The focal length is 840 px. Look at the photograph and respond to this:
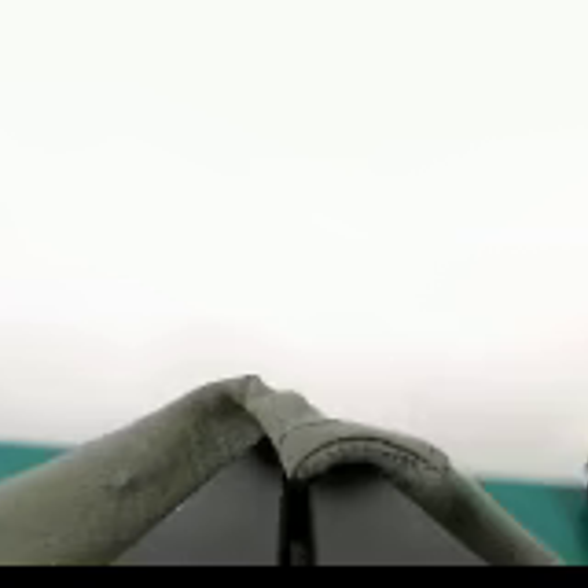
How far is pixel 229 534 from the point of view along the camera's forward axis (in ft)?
0.36

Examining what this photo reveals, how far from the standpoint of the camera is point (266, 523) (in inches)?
4.55

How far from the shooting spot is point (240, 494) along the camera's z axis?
0.403 ft

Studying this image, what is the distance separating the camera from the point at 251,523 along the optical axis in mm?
114

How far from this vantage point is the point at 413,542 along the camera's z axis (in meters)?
0.11

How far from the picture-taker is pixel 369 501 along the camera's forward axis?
0.12 metres

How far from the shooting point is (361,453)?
13.7 cm
